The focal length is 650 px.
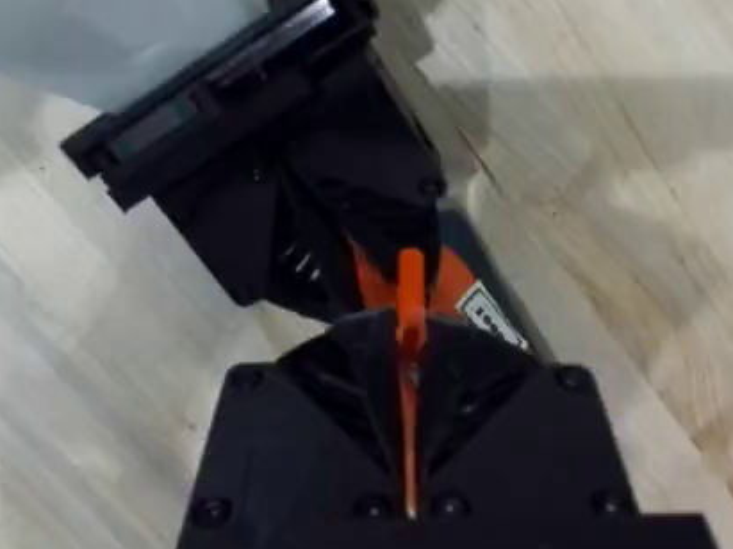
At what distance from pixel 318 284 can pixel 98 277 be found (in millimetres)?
160

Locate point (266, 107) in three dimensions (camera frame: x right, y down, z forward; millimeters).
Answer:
(-29, -48, 192)

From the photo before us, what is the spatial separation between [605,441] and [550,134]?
194mm

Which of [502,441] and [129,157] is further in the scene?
[129,157]

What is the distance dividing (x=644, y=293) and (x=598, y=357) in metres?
0.040

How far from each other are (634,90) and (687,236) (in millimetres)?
74

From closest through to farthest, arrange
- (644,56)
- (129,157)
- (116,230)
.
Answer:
(129,157) < (644,56) < (116,230)

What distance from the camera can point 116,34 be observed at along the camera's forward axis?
15.9 centimetres

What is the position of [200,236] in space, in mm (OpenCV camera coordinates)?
(-56, -13, 226)

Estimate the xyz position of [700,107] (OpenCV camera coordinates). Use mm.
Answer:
(152, -76, 290)

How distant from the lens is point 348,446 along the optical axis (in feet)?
0.459

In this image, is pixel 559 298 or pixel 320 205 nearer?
pixel 320 205

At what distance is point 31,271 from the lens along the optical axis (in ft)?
1.158

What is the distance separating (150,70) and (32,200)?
19.8 centimetres

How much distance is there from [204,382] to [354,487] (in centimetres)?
24.1

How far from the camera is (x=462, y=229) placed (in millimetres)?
313

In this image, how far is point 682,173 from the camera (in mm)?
298

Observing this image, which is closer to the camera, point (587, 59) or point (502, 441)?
point (502, 441)

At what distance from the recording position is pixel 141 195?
20.6 centimetres

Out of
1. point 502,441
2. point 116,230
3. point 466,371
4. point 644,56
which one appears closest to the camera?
point 502,441

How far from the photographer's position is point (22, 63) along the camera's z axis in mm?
154

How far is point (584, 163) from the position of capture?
30.2 centimetres

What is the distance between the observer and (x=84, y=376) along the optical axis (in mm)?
364
